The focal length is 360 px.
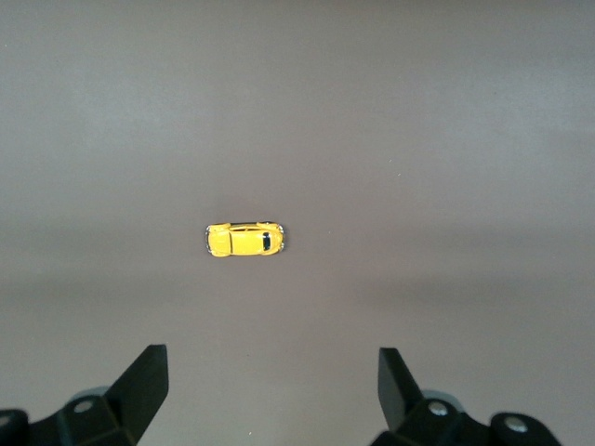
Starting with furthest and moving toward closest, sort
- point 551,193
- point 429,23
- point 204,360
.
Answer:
point 204,360 → point 551,193 → point 429,23

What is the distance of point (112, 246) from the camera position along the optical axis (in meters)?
0.538

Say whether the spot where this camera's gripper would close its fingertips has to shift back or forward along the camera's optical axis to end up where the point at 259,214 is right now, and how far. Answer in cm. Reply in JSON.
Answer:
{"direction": "forward", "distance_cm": 36.0}

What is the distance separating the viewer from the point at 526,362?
54.9 centimetres

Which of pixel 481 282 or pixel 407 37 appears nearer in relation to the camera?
pixel 407 37

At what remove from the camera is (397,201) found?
51.4 centimetres

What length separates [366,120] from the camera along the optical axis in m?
0.496

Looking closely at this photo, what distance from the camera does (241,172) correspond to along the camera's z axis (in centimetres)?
51.4

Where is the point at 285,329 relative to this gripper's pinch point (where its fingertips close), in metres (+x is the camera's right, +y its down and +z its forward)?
(-0.011, 0.102, 0.389)

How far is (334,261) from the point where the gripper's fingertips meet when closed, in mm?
374

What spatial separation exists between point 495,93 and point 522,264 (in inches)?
9.76

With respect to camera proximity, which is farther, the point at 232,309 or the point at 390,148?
the point at 232,309

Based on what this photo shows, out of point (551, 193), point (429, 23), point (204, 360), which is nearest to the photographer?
point (429, 23)

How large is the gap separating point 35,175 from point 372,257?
0.508m

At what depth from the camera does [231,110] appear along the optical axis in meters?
0.499

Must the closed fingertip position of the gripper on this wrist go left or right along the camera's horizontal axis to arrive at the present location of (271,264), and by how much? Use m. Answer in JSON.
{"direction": "left", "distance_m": 0.032}

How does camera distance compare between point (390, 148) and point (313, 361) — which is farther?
point (313, 361)

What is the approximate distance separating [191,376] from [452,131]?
540 mm

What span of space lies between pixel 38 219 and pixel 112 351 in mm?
232

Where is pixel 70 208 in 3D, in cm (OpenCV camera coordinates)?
(-34.1, -2.4, 52.9)

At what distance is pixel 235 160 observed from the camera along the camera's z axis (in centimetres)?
51.1

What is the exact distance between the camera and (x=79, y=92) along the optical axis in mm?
500

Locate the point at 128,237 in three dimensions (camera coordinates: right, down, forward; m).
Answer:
(-0.256, 0.019, 0.535)

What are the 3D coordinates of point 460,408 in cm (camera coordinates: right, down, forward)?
(25.5, 29.2, 56.5)

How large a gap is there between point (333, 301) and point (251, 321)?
0.424 feet

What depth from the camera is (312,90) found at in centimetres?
49.1

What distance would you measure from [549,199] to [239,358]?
517mm
